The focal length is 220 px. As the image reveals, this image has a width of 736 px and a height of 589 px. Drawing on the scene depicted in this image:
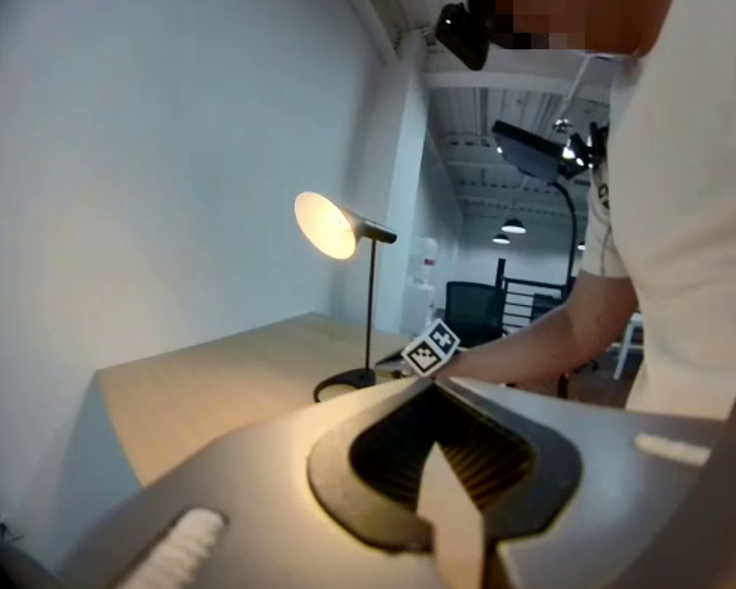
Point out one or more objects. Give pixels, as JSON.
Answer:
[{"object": "shade", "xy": [325, 223]}]

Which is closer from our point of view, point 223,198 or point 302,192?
point 223,198

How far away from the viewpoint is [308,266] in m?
1.136

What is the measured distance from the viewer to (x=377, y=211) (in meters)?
1.286

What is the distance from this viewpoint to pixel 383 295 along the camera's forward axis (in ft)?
4.667

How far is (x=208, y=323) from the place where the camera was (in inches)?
28.86

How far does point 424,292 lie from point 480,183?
2.934m

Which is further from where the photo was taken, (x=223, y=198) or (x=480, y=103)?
(x=480, y=103)

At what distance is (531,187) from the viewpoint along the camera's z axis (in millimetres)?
2947

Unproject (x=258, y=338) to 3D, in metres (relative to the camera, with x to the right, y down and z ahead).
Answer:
(-0.405, 0.165, 0.822)

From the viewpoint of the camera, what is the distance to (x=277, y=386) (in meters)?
0.573

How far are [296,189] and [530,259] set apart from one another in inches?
154.82

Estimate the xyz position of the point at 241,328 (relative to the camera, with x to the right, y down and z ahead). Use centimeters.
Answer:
(-49.1, 13.5, 85.7)

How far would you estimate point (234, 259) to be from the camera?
30.57 inches

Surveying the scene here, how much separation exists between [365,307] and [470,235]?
3.199 m

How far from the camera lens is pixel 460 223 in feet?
12.464

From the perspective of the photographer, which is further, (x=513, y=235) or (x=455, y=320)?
(x=513, y=235)

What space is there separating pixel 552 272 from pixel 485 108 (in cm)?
297.9
